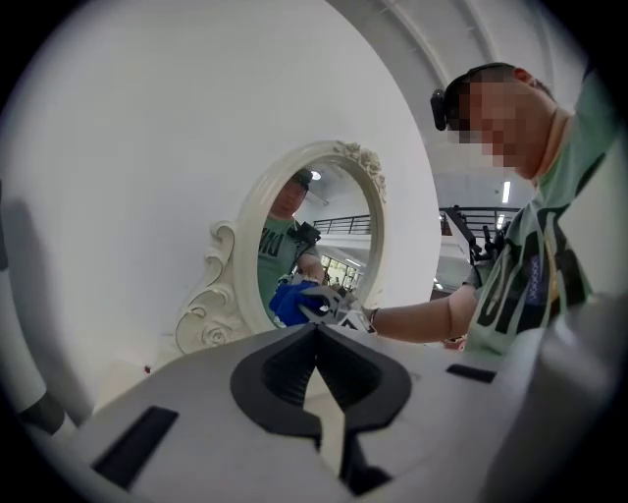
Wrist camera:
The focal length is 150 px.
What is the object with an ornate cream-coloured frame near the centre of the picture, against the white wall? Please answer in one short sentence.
It is an oval mirror.
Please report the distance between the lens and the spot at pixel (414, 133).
36.3 inches
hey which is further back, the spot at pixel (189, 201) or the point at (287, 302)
the point at (287, 302)
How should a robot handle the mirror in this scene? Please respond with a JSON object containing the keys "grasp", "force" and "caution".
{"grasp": "hold by the frame or base rather than the glass", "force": "gentle", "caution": "the glass may break and the carved decoration may chip"}
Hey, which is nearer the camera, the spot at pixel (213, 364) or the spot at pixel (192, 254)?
the spot at pixel (213, 364)
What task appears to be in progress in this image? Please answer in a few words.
Possibly wiping or cleaning a mirror.
